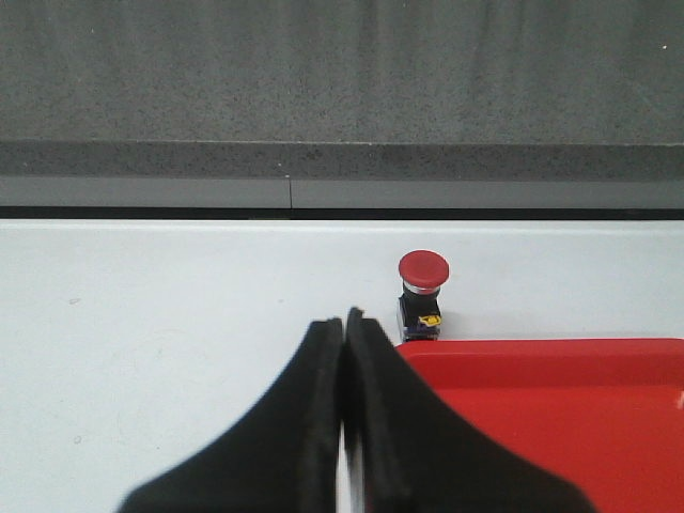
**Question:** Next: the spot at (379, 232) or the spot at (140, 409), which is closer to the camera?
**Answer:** spot at (140, 409)

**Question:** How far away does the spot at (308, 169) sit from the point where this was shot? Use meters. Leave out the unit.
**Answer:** 0.508

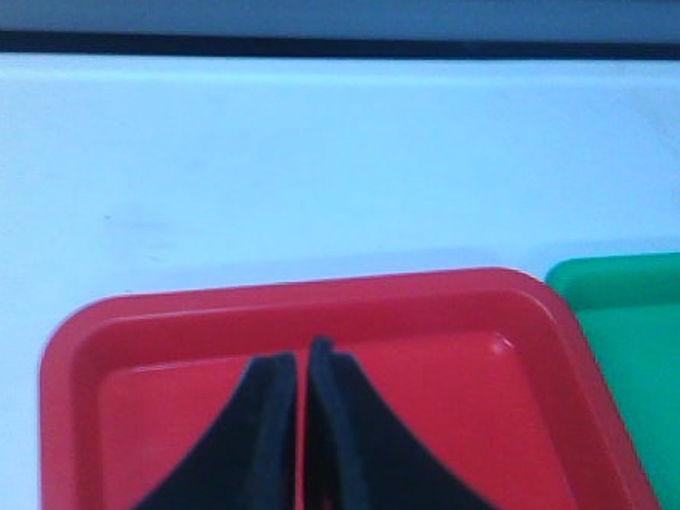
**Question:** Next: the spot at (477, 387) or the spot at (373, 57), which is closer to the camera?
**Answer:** spot at (477, 387)

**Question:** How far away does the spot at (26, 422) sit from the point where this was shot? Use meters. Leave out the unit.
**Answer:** 0.334

